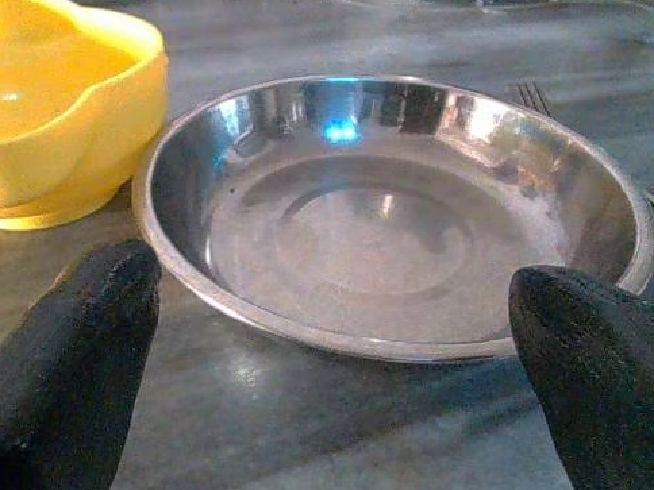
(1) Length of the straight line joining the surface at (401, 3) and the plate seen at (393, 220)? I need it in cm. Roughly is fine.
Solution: Just about 32 cm.
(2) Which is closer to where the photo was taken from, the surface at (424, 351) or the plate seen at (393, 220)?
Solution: The surface at (424, 351) is nearer.
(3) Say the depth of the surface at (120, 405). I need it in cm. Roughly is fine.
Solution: 8 cm from the camera.
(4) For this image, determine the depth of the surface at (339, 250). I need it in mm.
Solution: It's about 190 mm away.
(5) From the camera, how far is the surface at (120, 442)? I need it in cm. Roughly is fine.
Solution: It's about 8 cm away.
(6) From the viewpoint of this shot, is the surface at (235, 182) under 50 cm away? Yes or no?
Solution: yes
